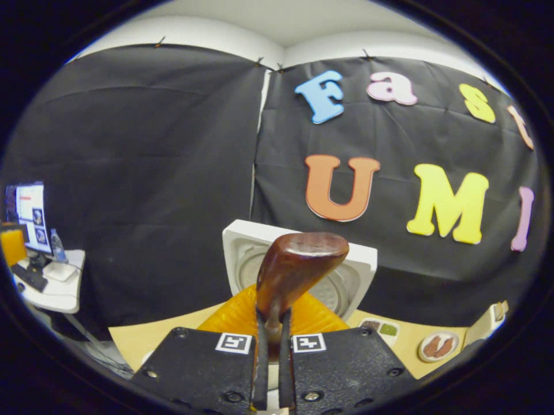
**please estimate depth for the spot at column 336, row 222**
~735 mm

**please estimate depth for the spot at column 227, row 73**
~753 mm

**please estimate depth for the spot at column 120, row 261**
~695 mm

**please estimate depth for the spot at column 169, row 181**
~878 mm

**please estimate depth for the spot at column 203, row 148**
~855 mm

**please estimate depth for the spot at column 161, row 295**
~858 mm

